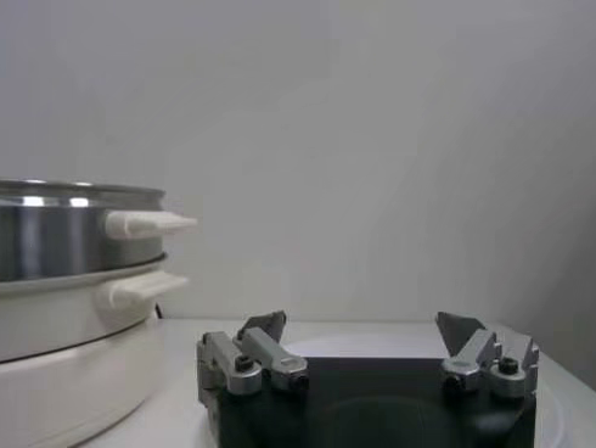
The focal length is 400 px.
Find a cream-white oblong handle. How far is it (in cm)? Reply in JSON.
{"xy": [129, 224], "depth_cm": 34.8}
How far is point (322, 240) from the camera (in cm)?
73.6
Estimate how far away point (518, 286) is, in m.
0.767
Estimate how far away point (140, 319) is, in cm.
40.5
